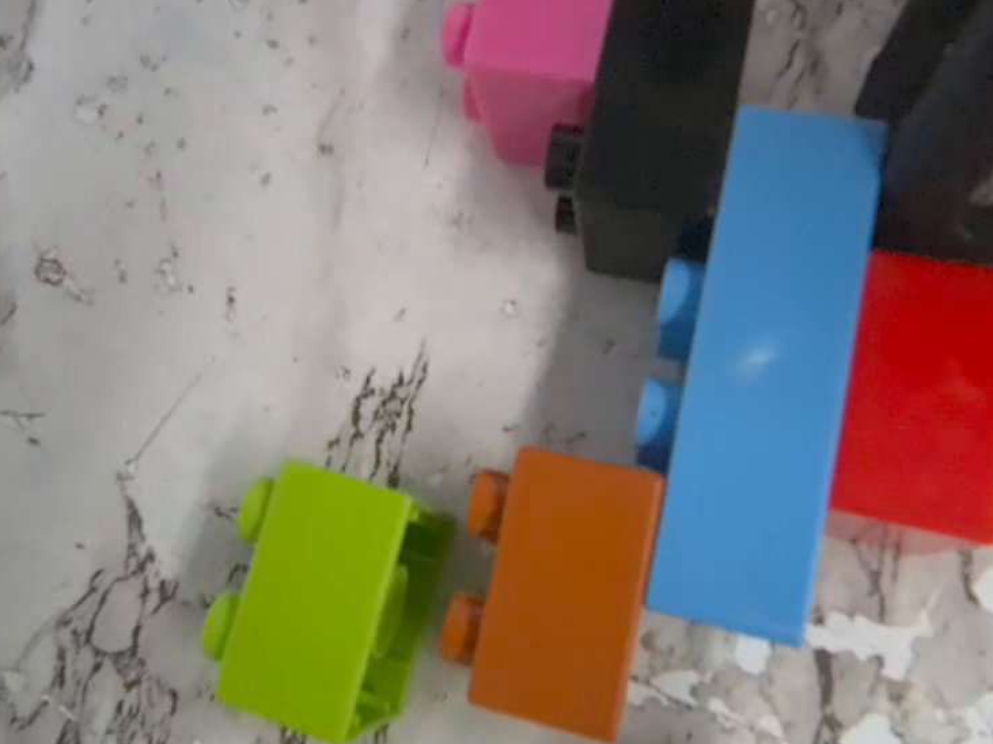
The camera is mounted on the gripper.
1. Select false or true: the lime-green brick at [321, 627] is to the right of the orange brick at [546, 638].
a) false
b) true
a)
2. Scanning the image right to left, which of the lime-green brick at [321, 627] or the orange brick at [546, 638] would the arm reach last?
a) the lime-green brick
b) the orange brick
a)
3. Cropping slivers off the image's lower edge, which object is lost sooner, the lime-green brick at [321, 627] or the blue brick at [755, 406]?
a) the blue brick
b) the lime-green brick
b)
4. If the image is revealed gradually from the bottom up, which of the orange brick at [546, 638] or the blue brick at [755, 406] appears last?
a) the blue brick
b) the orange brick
a)
